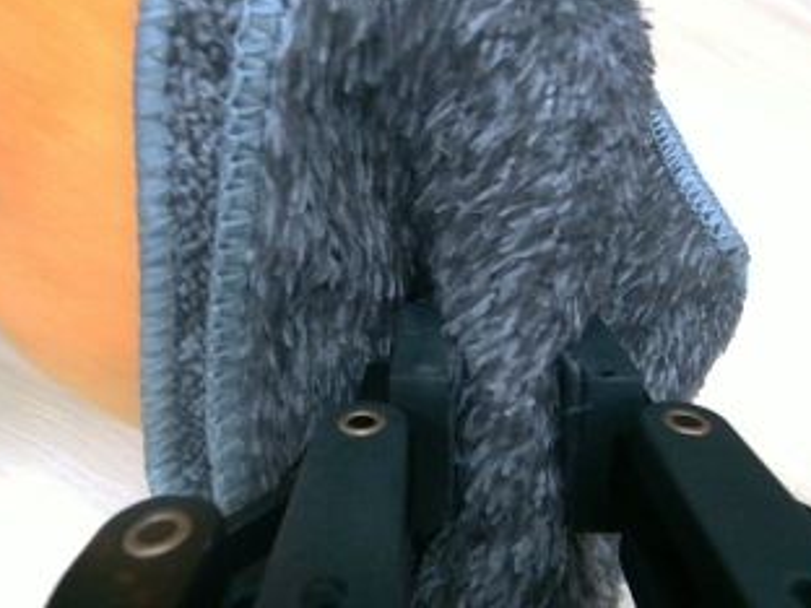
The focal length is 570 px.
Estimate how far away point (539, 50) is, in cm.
8.0
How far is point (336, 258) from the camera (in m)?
0.086
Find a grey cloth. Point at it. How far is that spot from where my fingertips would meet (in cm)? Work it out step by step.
Where the fingertips would meet: at (485, 328), depth ~ 11.2 cm
Grey cloth: at (393, 133), depth ~ 8.4 cm
Ahead = object depth - fingertip depth = 8.4 - 11.2 = -2.8 cm
Right of the fingertips ~ -1.6 cm
Down from the fingertips ~ -3.1 cm
Straight-line distance = sqrt(ahead**2 + right**2 + down**2) = sqrt((-2.8)**2 + (-1.6)**2 + (-3.1)**2) = 4.5 cm
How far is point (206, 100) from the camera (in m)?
0.078
